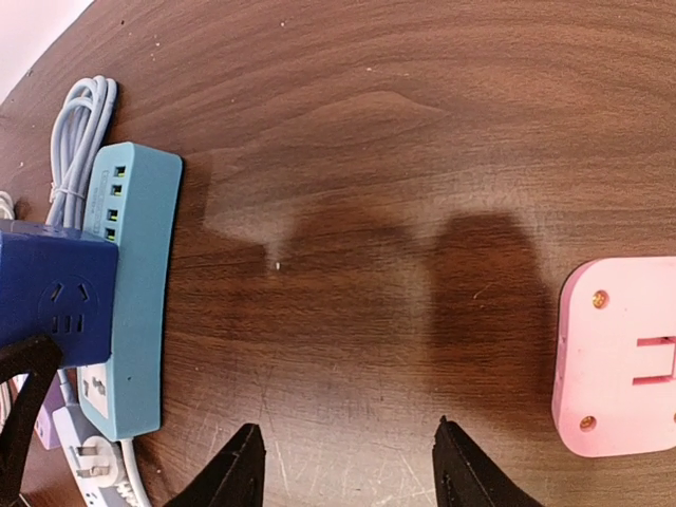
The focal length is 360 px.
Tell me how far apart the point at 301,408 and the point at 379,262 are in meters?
0.070

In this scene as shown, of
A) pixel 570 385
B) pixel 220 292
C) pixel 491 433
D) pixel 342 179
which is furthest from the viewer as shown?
pixel 220 292

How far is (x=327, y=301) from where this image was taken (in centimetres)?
13.9

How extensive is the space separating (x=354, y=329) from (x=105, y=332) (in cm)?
11.6

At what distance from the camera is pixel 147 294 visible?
162 millimetres

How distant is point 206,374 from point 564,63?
0.690 ft

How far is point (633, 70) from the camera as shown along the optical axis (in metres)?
0.096

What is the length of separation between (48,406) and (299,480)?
217 mm

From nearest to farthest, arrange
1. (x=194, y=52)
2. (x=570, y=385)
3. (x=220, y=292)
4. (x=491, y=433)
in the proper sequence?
(x=570, y=385), (x=491, y=433), (x=220, y=292), (x=194, y=52)

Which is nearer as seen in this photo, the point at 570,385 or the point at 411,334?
the point at 570,385

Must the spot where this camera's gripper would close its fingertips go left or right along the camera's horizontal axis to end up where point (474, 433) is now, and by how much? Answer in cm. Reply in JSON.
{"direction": "right", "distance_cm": 4.7}

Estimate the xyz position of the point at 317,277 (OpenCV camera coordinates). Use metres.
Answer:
(-0.010, 0.010, 0.141)

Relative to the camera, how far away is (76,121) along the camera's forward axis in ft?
0.704

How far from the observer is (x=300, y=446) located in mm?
140

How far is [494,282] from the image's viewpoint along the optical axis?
11.6 centimetres

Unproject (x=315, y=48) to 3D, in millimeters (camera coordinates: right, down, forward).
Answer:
(-13, -94, 148)

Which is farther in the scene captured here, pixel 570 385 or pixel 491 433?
pixel 491 433

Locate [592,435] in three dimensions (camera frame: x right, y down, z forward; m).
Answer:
(0.080, 0.059, 0.085)

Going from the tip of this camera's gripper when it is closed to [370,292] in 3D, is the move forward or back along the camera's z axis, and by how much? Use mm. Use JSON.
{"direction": "forward", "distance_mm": 41}

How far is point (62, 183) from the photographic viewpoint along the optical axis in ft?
0.632

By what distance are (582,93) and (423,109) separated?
0.209 feet

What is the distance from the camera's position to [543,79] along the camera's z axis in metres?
0.111

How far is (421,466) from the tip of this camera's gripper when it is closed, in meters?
0.050

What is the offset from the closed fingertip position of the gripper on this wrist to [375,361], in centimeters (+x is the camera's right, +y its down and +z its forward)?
(1.0, -1.3, 3.8)

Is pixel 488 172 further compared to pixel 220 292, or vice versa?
pixel 220 292

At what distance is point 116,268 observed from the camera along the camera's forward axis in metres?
0.145

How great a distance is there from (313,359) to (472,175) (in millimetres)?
94
